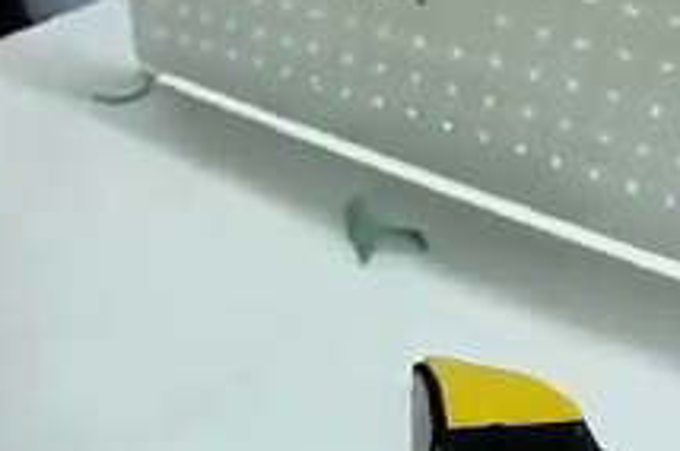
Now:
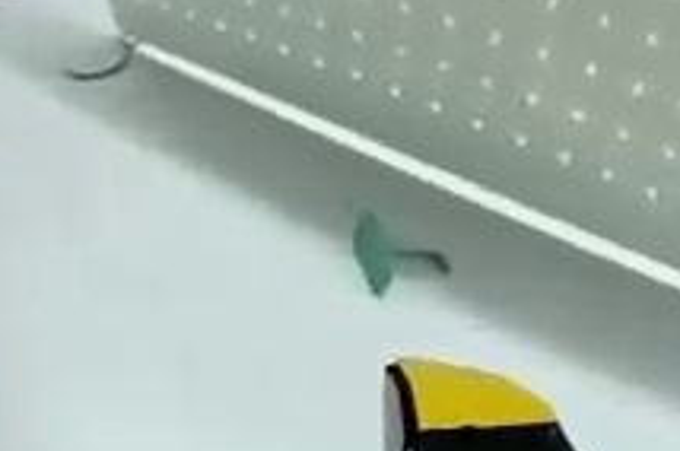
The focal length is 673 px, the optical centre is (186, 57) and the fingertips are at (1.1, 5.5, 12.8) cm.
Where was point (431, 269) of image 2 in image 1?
[413, 245]
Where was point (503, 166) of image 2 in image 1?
[503, 172]
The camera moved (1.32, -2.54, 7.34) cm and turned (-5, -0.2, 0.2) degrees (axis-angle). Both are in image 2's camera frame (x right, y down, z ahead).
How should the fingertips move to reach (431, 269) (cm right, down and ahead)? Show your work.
Same point in image 1: (413, 245)
Lens distortion: large, but it mostly cancels out here
Without the rotation = (413, 245) rotated by (5, 0.2, -0.2) degrees = (412, 182)
Shift in y = 182 - 269 = -87 px
Pixels from centre = 182 - 57 = 125 px
Depth = (focal length × move down - pixels from centre × move ahead) / shift = (673 × (-2.54) - 125 × 7.34) / (-87) = (-1709.42 - 917.5) / (-87) = -2626.92 / (-87) = 30.2 cm
Right of the camera ≈ 12.0 cm
Down from the camera ≈ 10.4 cm
From the fingertips = (right, down, depth) - fingertips = (12.0, 10.4, 30.2) - (1.1, 5.5, 12.8) = (10.9, 4.9, 17.4) cm
Is that point where the fingertips would close? no
